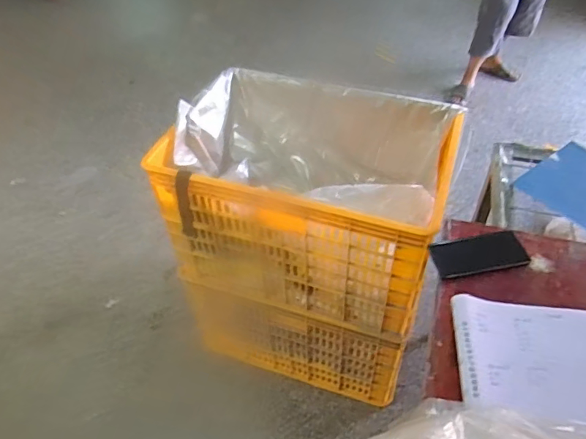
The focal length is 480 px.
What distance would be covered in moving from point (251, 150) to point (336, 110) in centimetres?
26.4

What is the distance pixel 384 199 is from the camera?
119.8cm

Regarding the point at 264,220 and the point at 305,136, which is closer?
the point at 264,220

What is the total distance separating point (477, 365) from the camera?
673mm

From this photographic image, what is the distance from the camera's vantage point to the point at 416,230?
939mm

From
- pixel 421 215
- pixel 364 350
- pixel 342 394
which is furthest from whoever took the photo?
pixel 342 394

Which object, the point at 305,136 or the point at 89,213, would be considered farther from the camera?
the point at 89,213

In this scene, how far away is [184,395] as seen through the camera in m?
1.64

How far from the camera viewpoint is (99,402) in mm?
1663

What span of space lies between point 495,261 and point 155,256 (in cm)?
147.0

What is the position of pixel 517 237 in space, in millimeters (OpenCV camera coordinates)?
(414, 33, 869)

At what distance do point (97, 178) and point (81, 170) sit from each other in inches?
4.16

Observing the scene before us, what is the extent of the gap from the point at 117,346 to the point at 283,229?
102.1cm

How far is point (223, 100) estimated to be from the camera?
4.346ft

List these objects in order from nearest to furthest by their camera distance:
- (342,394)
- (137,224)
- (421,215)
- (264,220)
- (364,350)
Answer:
(264,220)
(421,215)
(364,350)
(342,394)
(137,224)

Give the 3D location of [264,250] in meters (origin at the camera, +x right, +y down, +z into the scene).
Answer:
(-0.070, 0.077, 1.177)

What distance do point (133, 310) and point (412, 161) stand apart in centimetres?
119.0

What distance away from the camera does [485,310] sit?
0.74 meters

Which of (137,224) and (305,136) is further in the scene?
(137,224)

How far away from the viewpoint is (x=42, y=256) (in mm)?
2085

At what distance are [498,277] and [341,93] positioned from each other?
694 mm

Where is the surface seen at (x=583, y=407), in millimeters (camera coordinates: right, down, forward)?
(394, 255, 638)

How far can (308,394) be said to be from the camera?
5.171ft
